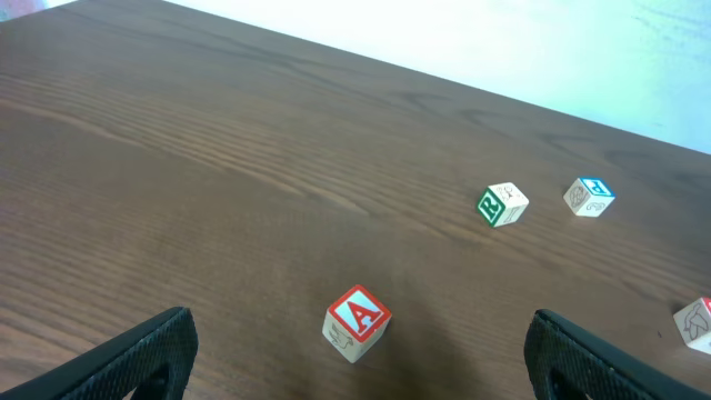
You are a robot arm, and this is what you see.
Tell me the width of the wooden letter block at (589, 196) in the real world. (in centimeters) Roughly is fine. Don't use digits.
four centimetres

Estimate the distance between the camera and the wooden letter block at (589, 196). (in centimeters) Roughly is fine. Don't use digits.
thirty-six centimetres

